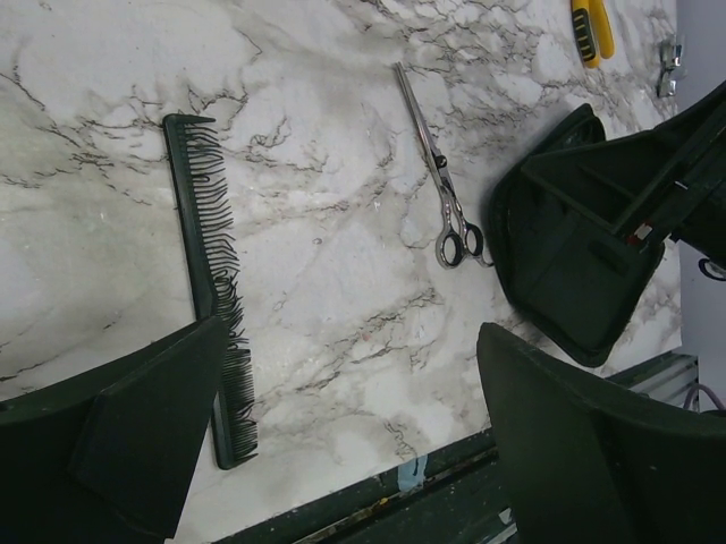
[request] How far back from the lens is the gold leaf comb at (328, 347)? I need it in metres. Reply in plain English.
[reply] I can't find the gold leaf comb in this picture.
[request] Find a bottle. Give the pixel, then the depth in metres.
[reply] I don't see the bottle anywhere in the frame.
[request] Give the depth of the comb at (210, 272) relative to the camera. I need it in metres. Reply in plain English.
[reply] The comb at (210, 272) is at a depth of 0.216 m.
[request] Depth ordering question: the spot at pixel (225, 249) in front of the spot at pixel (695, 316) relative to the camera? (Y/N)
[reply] Y
